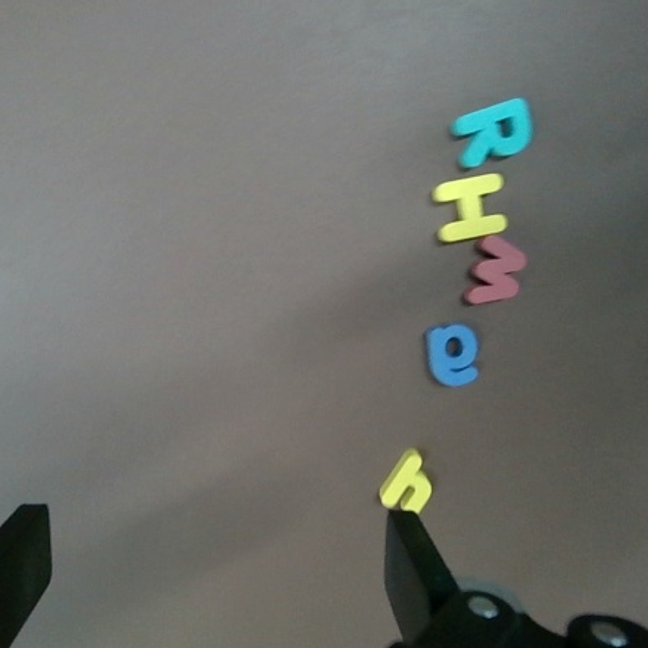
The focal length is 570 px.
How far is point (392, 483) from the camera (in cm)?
31.4
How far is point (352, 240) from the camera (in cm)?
29.5
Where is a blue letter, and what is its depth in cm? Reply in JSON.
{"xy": [451, 345], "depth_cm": 30.4}
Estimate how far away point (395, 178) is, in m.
0.289
